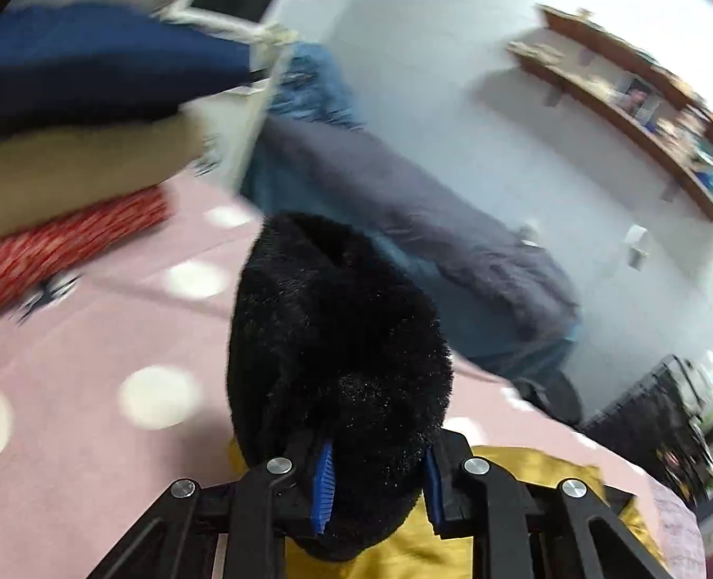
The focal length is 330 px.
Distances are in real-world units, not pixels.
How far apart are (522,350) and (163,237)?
34.75 inches

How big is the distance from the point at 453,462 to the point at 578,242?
4.929 feet

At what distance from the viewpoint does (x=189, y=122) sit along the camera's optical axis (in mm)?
323

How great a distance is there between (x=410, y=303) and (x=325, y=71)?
1592mm

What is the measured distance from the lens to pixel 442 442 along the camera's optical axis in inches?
3.32

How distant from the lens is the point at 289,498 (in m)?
0.064

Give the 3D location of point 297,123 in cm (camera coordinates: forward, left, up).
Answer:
(124.0, 25.8, 70.7)

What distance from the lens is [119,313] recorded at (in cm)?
26.5

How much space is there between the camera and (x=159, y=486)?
0.177m

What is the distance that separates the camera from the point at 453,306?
2.925ft

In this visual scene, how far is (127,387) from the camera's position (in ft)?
0.721

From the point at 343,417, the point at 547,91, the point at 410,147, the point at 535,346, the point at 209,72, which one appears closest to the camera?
the point at 343,417

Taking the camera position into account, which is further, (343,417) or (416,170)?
(416,170)

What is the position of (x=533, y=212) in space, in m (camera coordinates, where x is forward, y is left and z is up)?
(1.310, -0.803, 0.372)

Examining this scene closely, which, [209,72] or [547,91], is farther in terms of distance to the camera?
[547,91]

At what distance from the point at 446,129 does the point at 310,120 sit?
26.76 inches

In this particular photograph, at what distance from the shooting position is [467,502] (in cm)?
6.1

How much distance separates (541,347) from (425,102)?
4.535 ft

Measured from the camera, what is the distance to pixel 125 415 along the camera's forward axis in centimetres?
20.3

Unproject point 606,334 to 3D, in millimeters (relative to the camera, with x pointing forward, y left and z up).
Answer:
(1159, -1136, -181)

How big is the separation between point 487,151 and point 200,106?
4.106ft

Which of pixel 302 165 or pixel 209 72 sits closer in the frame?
pixel 209 72

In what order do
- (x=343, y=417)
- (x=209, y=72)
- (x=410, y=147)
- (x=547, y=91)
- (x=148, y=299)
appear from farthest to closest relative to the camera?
(x=410, y=147), (x=547, y=91), (x=148, y=299), (x=209, y=72), (x=343, y=417)
